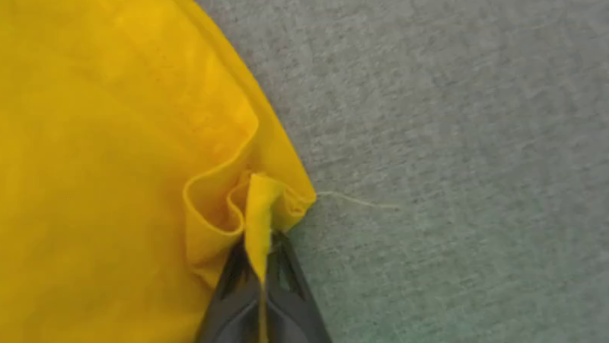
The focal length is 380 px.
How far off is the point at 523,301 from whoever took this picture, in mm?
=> Looks like 96 mm.
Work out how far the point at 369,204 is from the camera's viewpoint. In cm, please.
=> Its depth is about 9.6 cm.
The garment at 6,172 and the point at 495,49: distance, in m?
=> Just about 0.130 m.
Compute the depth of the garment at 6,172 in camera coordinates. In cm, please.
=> About 8.5 cm from the camera.
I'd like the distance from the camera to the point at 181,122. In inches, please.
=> Looks like 3.6 in.
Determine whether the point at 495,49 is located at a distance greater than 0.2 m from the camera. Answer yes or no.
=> No
